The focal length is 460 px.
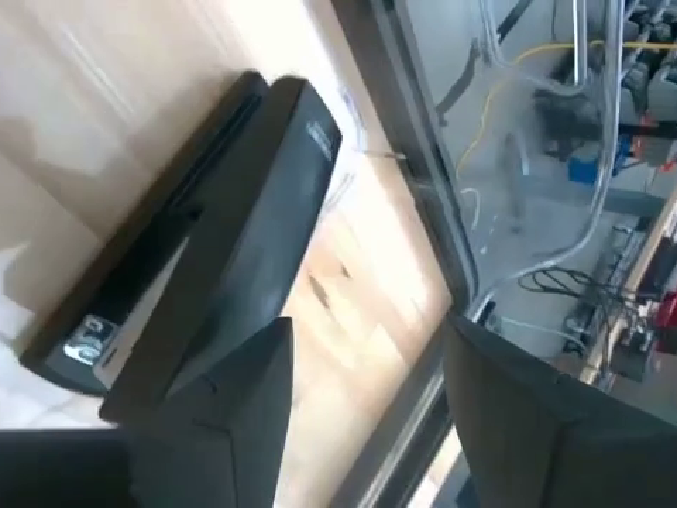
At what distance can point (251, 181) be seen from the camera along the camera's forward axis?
13.0cm

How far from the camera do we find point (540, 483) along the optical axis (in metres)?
0.067

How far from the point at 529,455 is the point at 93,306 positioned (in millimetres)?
127

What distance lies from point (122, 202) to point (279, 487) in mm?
187

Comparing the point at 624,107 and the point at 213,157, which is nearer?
the point at 213,157

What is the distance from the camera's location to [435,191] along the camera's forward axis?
0.268 m

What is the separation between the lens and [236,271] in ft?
0.398

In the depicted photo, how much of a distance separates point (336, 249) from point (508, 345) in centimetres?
15.1

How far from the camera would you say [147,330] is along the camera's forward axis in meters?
0.112

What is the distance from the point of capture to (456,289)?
34.5cm

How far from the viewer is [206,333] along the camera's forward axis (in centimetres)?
11.3

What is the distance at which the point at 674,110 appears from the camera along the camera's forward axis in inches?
87.84

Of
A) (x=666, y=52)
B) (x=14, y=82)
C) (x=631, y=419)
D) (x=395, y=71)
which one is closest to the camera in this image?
(x=631, y=419)

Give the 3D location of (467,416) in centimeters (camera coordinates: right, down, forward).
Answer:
(2.5, 3.2, 9.1)

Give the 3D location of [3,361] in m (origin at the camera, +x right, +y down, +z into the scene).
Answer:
(-0.100, 0.032, 0.132)

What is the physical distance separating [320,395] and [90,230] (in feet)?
0.535

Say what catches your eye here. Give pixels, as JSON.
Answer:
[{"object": "black stapler", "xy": [185, 242]}]

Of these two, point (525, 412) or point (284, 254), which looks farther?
point (284, 254)
